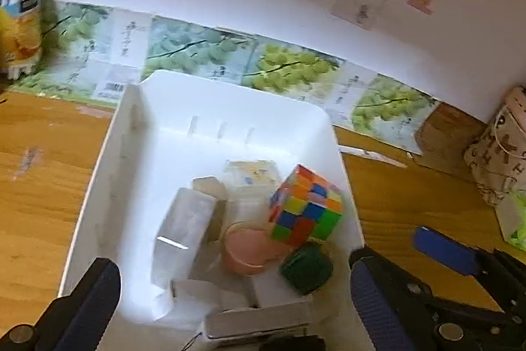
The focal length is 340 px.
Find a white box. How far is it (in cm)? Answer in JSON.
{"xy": [184, 239], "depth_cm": 24.7}
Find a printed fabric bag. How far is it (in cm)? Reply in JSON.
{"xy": [521, 155], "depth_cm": 48.7}
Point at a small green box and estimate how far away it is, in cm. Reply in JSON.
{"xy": [307, 270], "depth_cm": 28.8}
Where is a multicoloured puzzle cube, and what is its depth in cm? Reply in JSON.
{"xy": [306, 206], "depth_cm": 30.7}
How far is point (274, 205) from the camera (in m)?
0.343
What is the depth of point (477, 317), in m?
0.108
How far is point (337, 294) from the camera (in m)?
0.311
